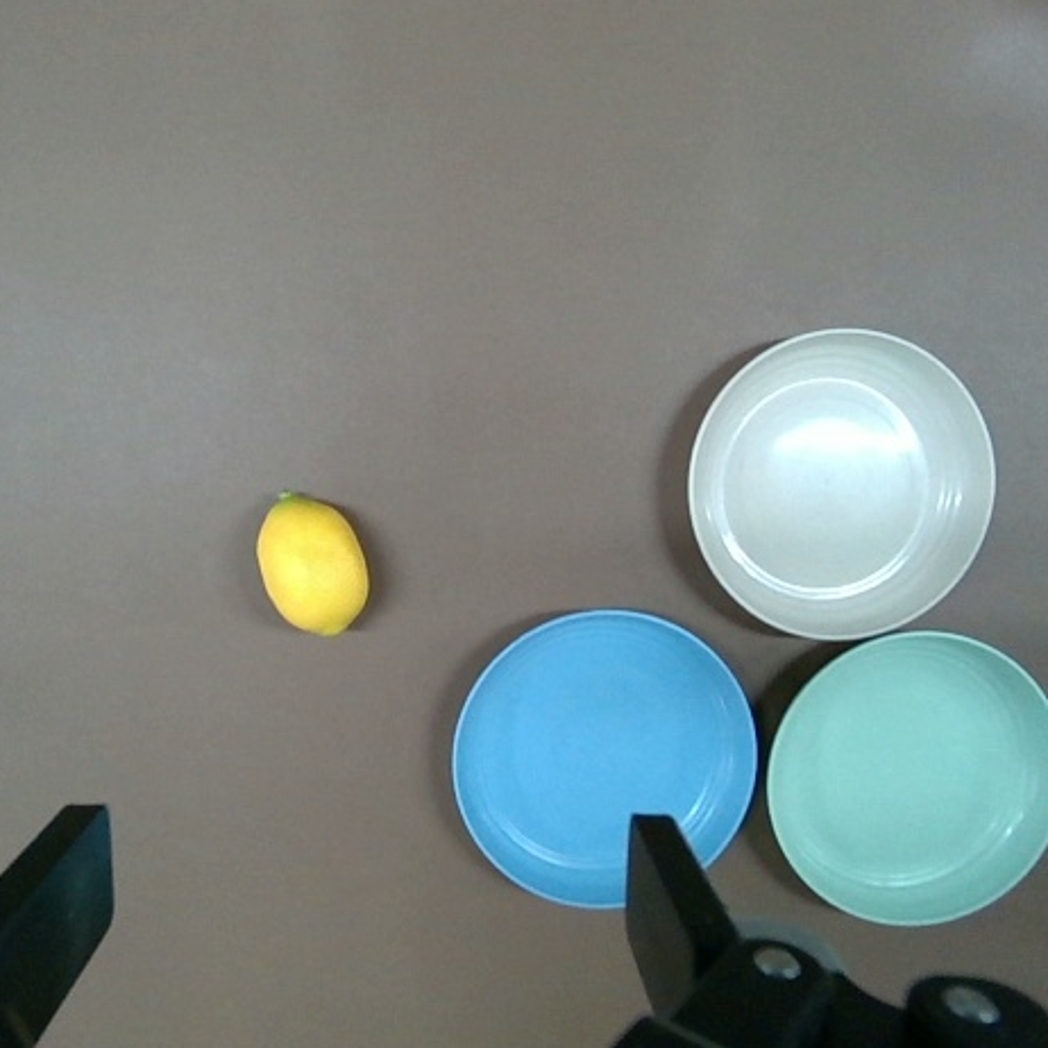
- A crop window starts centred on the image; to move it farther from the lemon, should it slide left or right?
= right
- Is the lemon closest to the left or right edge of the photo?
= left
